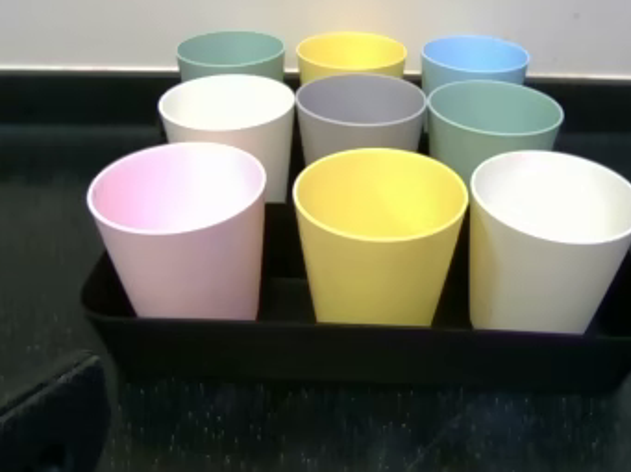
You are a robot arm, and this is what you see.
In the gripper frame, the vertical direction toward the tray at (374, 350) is down.
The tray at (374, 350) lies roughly 16.9 centimetres from the fingertips.
